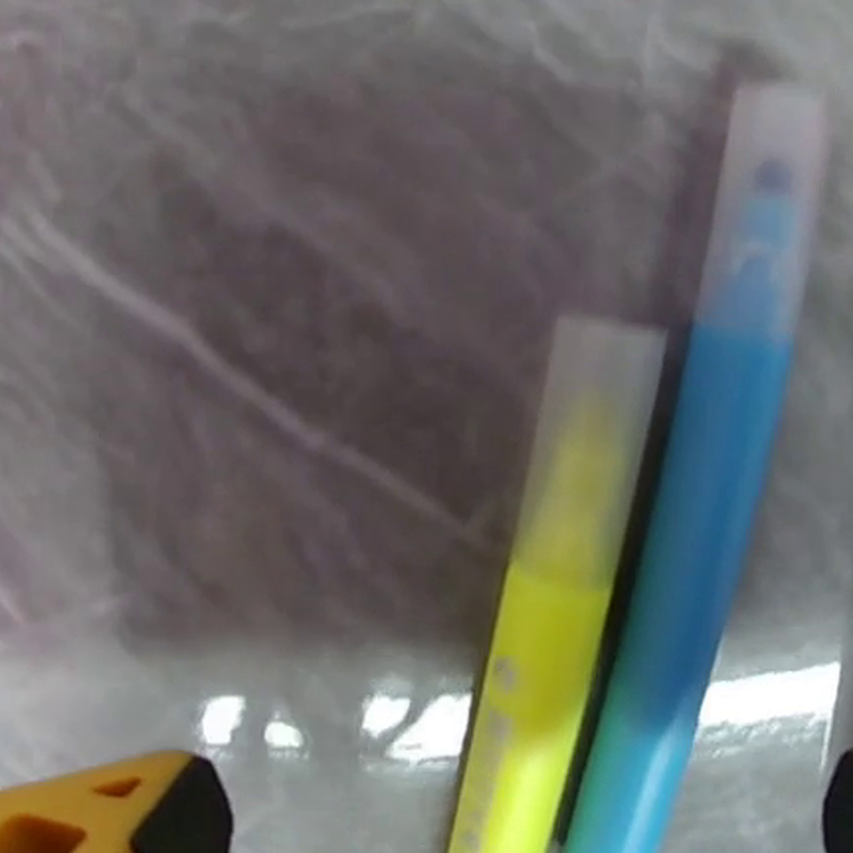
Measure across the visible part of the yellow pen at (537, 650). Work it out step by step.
Physical span ≈ 1.5 cm
Edge pixels: (492, 640), (596, 663)
Span in the image = sqrt((596 - 492)^2 + (663 - 640)^2) = 107 px
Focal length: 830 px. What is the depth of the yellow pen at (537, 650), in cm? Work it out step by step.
Distance = focal length * physical span / span in the image = 830 * 1.5 / 107 = 11.6 cm
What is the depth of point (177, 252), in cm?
11.0
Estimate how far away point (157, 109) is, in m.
0.11
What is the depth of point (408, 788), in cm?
12.6
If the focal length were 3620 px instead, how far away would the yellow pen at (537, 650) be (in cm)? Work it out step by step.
Distance = focal length * physical span / span in the image = 3620 * 1.5 / 107 = 50.7 cm
